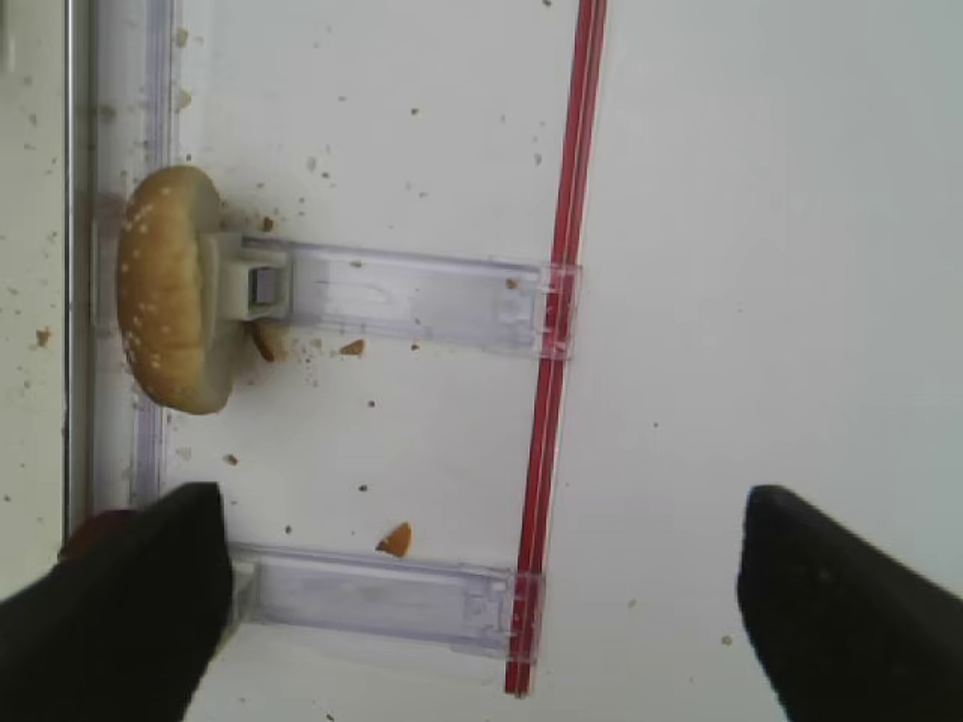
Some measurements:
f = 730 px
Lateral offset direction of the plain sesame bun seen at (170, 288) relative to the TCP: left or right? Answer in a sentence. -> I'm going with left.
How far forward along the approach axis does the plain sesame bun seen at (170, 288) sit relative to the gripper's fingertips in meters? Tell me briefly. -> About 0.111 m along the axis.
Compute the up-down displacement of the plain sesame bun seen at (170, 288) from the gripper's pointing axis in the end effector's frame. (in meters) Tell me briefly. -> Target offset 0.008 m up.
